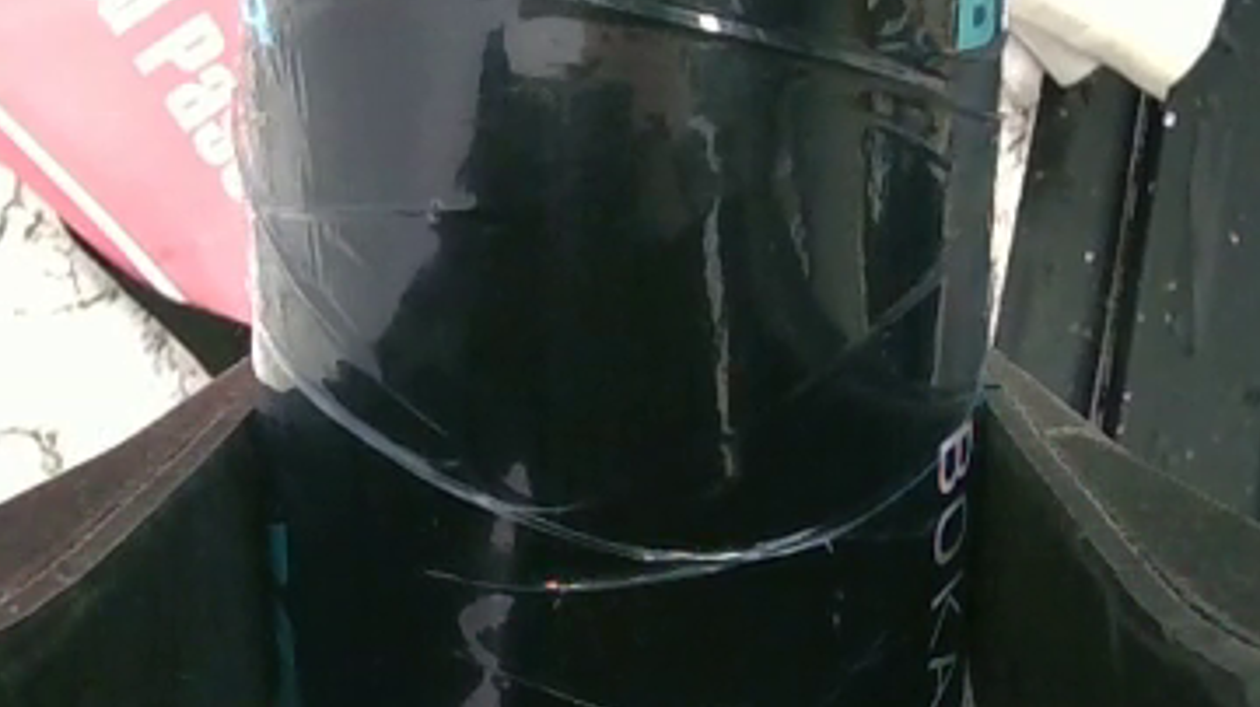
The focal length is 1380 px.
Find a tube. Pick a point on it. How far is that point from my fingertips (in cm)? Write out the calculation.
Where the fingertips would meet: pixel (636, 385), depth: about 14.9 cm
Tube: pixel (617, 162), depth: about 9.4 cm
Forward = object depth - fingertip depth = 9.4 - 14.9 = -5.5 cm
Right of the fingertips: about 0.1 cm
Down from the fingertips: about -2.2 cm
Distance = sqrt(forward^2 + right^2 + down^2) = sqrt((-5.5)^2 + 0.1^2 + (-2.2)^2) = 5.9 cm
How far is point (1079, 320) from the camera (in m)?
0.357
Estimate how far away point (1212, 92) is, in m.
0.384
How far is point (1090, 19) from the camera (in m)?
0.337
